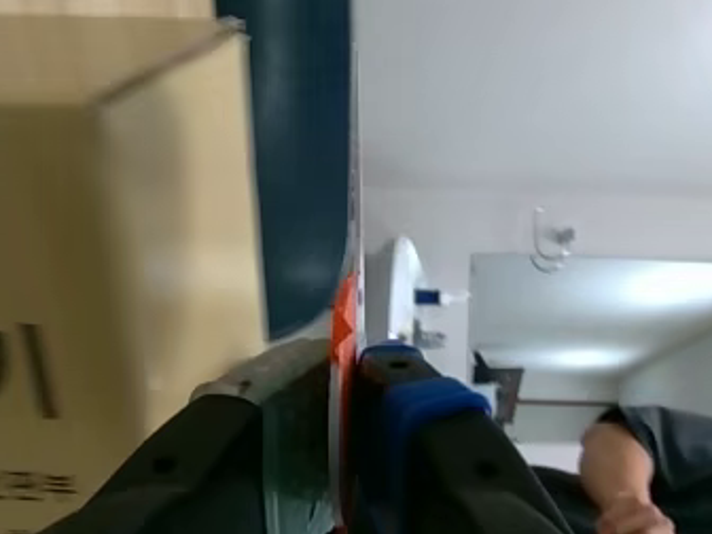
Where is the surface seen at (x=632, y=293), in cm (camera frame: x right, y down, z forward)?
(97.1, 9.2, 285.0)

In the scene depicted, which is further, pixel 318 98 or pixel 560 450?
pixel 560 450

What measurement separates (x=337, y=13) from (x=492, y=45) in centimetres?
146.0

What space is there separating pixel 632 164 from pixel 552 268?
46.6 centimetres

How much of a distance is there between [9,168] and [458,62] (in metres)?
2.056

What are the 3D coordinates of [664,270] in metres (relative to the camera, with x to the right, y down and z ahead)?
(1.051, 0.009, 2.763)

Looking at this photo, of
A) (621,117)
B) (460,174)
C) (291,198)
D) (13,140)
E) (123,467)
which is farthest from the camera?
(460,174)

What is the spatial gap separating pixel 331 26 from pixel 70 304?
1.714ft

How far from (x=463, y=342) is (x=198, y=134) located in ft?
8.750

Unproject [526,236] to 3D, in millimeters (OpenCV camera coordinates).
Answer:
(586, -104, 2835)

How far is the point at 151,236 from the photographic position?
0.541 feet

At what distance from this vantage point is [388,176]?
2.857 metres

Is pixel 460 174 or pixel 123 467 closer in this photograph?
pixel 123 467

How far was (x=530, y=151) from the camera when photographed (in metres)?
2.567

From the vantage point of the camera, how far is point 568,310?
292.3cm

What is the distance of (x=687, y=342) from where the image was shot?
2966 millimetres

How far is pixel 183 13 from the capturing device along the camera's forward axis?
496 millimetres

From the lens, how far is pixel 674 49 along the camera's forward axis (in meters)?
1.944

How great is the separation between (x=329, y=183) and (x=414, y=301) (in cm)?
213.6

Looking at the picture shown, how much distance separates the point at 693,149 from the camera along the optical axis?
242.9 centimetres

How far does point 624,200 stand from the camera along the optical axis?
2787 millimetres

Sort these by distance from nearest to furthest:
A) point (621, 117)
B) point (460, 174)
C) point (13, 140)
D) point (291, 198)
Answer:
point (13, 140), point (291, 198), point (621, 117), point (460, 174)

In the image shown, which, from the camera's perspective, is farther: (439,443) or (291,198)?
(291,198)
